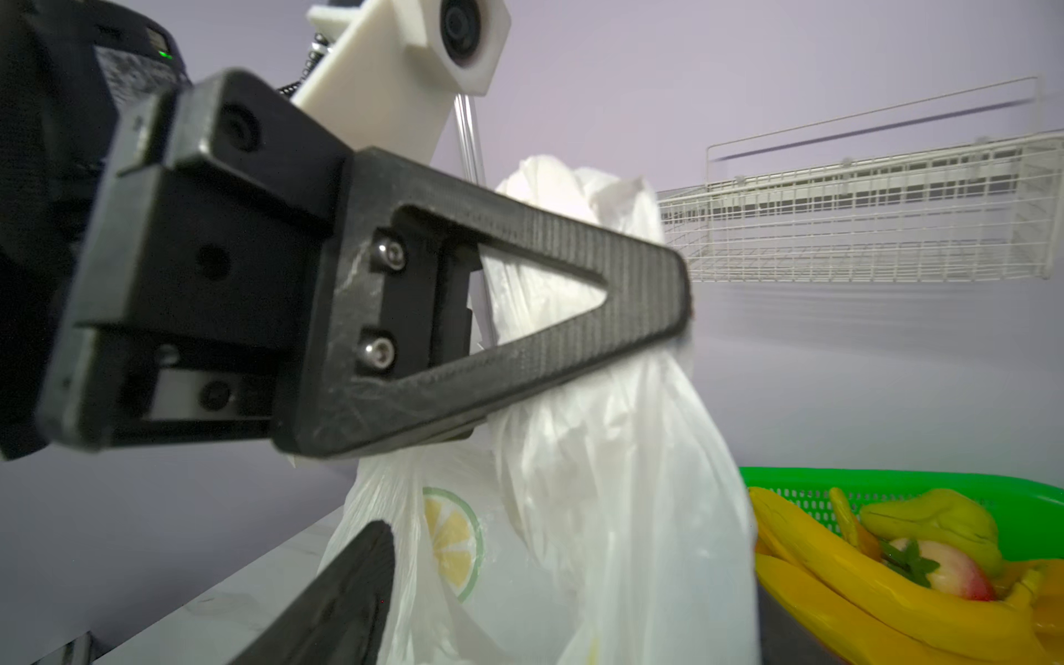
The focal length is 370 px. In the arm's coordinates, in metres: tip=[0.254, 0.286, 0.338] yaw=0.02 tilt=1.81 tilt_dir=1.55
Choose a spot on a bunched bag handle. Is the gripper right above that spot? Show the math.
Bunched bag handle: pixel (546, 187)
Where the gripper would land: (521, 535)
Error right in the image: about 0.017 m
Error up in the image: about 0.014 m
Image right, in the arm's axes = (cos(yaw), sin(yaw)) = (cos(0.02), sin(0.02)) = (1.000, 0.020)
Image up, in the arm's axes = (-sin(yaw), cos(yaw)) = (-0.020, 1.000)
Move = error right * image right + error up * image up = 0.017 * (1.000, 0.020) + 0.014 * (-0.020, 1.000) = (0.017, 0.014) m
New position = tip + move = (0.254, 0.286) + (0.017, 0.014) = (0.271, 0.300) m
Length of the move = sqrt(0.017^2 + 0.014^2) = 0.022 m
Lined up (within 0.02 m)? 0.022 >= 0.02, so no
